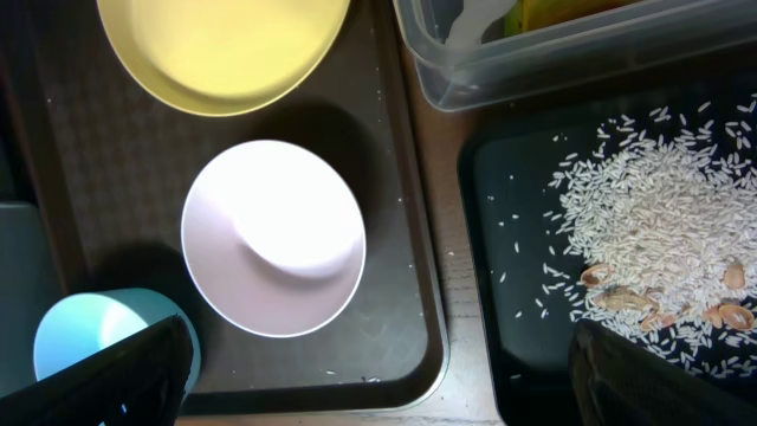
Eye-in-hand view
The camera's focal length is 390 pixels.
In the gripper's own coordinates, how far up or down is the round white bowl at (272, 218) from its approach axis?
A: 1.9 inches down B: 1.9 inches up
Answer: A
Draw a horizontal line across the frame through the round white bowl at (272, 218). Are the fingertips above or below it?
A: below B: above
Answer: A
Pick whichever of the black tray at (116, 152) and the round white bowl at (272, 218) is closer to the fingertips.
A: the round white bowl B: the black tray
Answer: A
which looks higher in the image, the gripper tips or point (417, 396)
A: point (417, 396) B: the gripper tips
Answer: B
